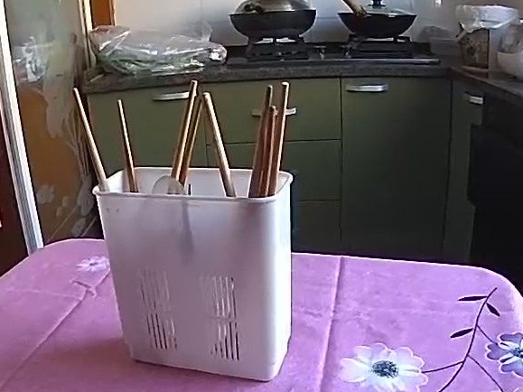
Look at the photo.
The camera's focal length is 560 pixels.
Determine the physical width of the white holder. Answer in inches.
5.6

